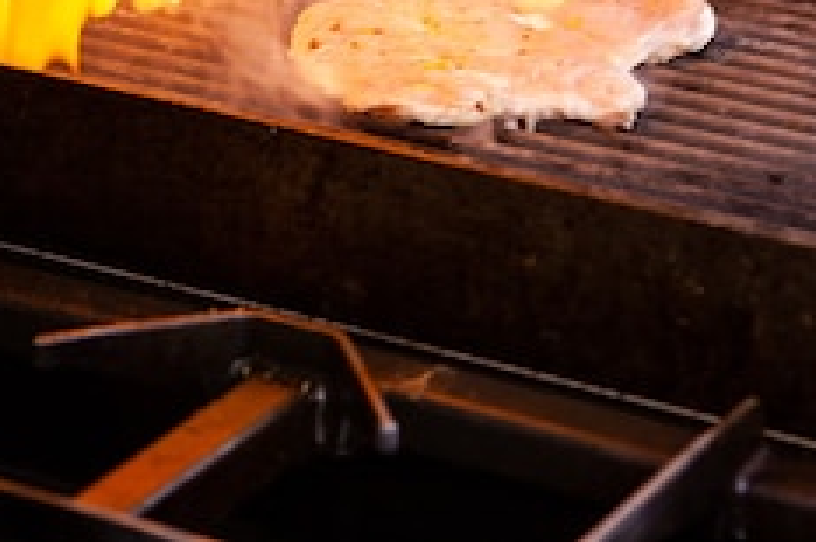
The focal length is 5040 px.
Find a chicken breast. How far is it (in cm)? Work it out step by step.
Pixel: (499, 50)
Endpoints: (295, 61), (712, 36)
Apparent size = √((712 - 295)² + (61 - 36)²) = 418 px
True size ≈ 17.8 cm
Distance = focal length × true size / apparent size = 5040 × 17.8 / 418 = 214.6 cm
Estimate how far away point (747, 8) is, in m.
2.231
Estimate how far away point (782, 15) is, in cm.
222.2
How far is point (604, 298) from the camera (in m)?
1.951
